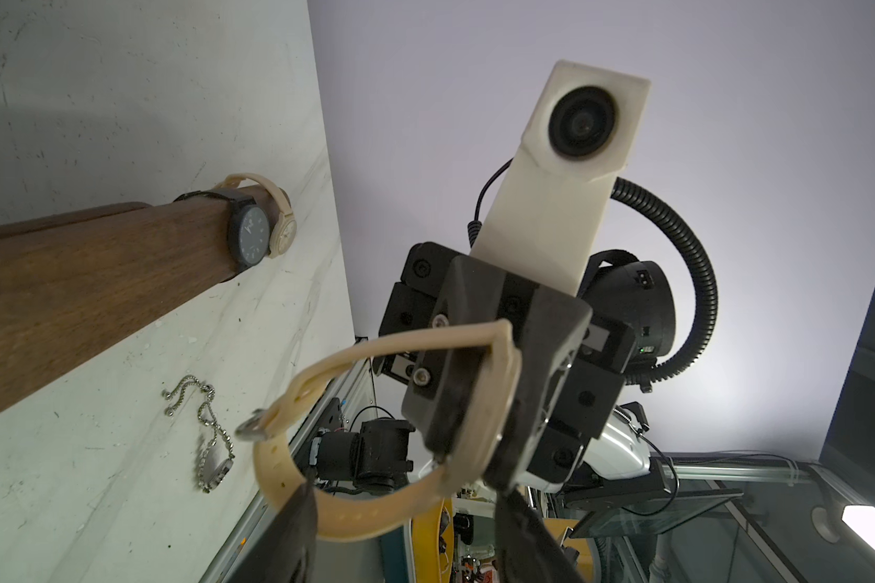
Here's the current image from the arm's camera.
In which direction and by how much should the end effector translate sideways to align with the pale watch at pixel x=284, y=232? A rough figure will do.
left by 0.10 m
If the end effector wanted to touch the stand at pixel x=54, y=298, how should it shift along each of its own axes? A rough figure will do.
left by 0.13 m, up by 0.03 m, forward by 0.06 m
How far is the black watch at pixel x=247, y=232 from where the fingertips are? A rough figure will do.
0.21 m
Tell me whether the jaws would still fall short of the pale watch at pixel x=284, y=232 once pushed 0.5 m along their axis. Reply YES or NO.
NO
